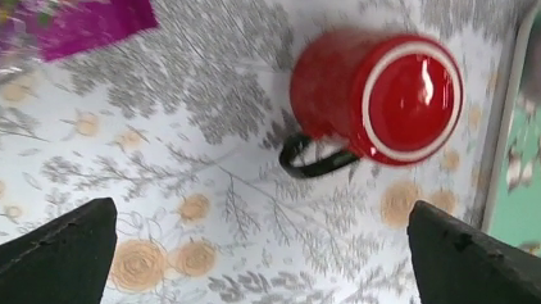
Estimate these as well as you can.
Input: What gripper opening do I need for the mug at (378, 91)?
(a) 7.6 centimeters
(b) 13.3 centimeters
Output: a
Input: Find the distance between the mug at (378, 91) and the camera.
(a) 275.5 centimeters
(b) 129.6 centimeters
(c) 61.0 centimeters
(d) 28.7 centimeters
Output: d
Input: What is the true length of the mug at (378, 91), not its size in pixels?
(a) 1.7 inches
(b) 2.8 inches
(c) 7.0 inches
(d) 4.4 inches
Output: d
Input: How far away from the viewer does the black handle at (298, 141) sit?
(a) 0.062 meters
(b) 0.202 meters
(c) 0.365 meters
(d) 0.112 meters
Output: c
